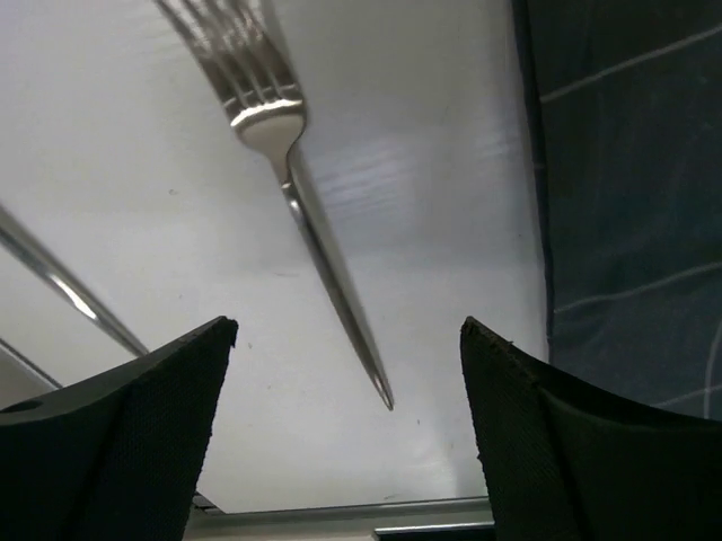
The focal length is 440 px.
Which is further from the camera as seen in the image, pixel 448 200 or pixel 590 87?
pixel 448 200

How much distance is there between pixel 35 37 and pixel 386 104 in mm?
113

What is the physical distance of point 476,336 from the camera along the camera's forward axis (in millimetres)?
130

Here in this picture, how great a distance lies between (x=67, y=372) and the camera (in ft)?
0.865

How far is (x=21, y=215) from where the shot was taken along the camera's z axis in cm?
18.6

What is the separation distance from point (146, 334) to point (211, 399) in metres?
0.122

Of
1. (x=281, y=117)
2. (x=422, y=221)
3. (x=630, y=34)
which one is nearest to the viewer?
(x=630, y=34)

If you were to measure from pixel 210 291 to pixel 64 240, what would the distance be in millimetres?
66

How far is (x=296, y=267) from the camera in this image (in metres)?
0.194

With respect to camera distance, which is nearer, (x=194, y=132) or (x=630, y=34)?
(x=630, y=34)

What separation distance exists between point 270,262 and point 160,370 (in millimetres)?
97

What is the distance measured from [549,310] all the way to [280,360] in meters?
0.137

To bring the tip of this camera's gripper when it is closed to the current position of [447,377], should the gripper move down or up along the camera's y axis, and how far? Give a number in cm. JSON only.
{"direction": "down", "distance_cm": 3.8}

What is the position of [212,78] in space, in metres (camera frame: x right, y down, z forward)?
(-0.048, -0.063, 0.141)

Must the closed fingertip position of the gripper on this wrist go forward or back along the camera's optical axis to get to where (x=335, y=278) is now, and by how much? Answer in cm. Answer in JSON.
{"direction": "forward", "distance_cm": 4.6}

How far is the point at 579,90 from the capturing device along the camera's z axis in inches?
4.98

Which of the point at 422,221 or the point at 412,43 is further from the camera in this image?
the point at 422,221

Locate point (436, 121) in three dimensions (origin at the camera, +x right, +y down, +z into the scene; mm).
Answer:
(25, -51, 146)

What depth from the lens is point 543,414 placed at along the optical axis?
3.26 inches

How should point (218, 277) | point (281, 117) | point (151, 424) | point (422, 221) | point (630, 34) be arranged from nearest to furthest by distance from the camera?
point (151, 424) → point (630, 34) → point (281, 117) → point (422, 221) → point (218, 277)

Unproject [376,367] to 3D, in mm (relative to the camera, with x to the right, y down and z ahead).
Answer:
(8, 50, 236)

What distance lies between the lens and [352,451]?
11.83 inches

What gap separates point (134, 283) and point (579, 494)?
20.0 centimetres

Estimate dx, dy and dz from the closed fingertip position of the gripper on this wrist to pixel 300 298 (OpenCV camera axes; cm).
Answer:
(-2.2, -0.6, 5.6)

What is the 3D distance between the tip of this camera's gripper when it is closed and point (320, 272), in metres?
0.048

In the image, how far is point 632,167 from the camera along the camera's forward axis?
0.467 ft

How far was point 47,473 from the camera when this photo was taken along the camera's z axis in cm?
6.4
